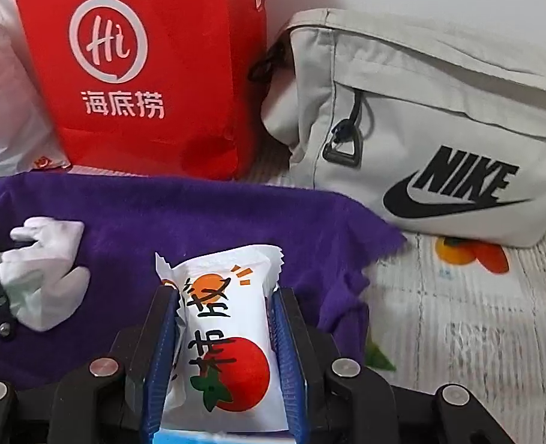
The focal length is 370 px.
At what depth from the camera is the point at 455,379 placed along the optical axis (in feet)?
0.771

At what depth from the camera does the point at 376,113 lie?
0.278m

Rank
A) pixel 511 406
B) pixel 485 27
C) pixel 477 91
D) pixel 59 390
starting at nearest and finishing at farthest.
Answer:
pixel 59 390, pixel 511 406, pixel 477 91, pixel 485 27

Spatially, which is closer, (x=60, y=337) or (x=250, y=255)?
(x=250, y=255)

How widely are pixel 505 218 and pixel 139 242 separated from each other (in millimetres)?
335

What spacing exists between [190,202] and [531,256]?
35.6 cm

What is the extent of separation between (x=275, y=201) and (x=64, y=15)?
26.0 cm

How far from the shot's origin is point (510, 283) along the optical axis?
11.64 inches

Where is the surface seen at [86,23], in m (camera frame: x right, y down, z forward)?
(-0.161, -0.176, 0.262)

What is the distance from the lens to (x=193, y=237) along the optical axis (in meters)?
0.317

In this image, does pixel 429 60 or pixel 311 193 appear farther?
pixel 311 193

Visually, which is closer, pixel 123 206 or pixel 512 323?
pixel 512 323

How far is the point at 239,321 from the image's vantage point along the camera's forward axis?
0.349 feet

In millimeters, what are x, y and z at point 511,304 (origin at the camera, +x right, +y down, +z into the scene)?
(219, 76, 280)

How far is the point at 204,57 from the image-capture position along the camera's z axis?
27.4cm

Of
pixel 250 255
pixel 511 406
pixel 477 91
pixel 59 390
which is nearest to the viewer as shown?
pixel 59 390

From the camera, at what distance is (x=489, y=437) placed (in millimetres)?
55

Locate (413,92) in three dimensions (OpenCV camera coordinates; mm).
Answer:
(112, -97, 260)

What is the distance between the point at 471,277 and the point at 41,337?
36.7cm

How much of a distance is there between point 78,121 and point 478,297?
1.419 ft

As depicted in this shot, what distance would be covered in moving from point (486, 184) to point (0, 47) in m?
0.530

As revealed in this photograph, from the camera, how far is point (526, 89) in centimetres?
24.6

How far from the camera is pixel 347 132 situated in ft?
0.966
